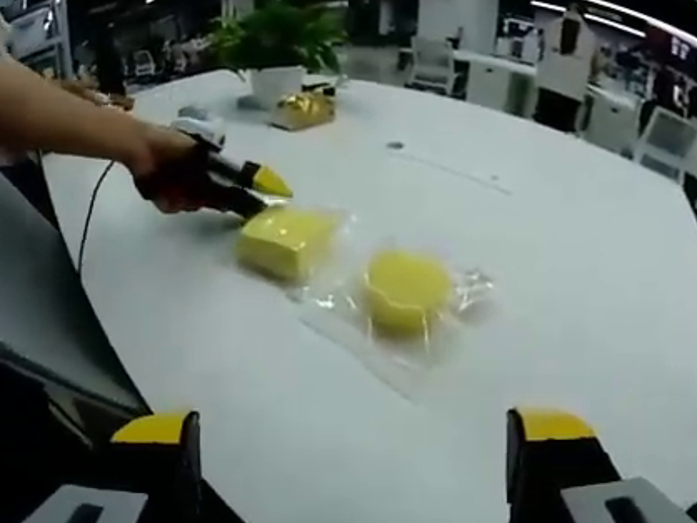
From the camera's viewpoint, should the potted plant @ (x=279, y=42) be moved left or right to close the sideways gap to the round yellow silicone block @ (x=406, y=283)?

right

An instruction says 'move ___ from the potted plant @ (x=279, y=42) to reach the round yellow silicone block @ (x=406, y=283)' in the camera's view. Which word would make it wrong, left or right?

left

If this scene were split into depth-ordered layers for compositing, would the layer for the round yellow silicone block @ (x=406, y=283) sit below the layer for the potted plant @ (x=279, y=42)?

no

